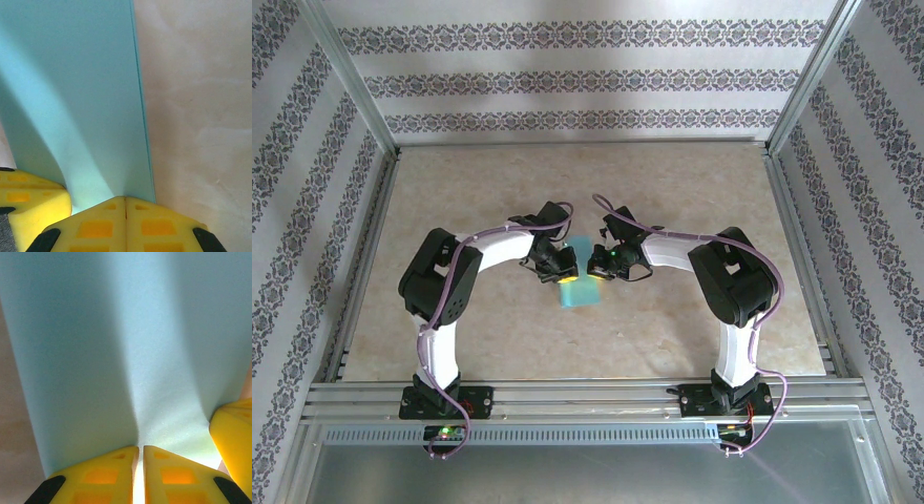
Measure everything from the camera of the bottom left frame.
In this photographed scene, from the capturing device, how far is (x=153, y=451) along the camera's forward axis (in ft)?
0.267

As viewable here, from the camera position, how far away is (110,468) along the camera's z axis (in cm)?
7.1

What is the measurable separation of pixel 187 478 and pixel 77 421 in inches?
1.64

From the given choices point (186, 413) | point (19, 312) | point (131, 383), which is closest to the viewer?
point (19, 312)

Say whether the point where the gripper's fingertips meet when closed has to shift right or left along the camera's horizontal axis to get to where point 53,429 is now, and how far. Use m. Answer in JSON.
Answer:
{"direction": "left", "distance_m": 0.030}

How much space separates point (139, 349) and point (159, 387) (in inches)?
0.75

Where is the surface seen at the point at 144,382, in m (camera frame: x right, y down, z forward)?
(0.007, 0.002, 0.075)

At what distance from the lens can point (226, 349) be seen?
84 millimetres

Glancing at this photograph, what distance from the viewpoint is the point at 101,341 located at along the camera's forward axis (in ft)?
0.202

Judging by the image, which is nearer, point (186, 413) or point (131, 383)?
point (131, 383)

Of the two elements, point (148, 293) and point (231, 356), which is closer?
point (148, 293)

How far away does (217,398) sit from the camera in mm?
97

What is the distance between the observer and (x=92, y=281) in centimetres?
5.4

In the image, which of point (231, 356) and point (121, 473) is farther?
point (231, 356)

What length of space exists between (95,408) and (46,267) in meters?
0.044

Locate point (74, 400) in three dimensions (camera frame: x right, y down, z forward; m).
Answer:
(-0.016, 0.007, 0.067)

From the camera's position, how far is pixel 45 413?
0.066 metres

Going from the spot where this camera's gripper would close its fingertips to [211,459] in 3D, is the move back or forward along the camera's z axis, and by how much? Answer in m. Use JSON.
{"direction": "forward", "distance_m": 0.030}

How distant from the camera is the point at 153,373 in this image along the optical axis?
0.075 m

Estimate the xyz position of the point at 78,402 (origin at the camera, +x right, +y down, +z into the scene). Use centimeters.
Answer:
(-1.5, 0.8, 6.8)

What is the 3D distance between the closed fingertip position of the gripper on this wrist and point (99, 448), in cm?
2.2

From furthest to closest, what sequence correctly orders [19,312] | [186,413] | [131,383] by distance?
[186,413], [131,383], [19,312]

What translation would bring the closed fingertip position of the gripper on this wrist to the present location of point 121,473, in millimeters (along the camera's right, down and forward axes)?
(-7, -4, -27)

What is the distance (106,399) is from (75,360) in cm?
1.9

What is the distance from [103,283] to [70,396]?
0.114ft

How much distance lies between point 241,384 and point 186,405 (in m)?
0.033

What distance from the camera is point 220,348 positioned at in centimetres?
8.2
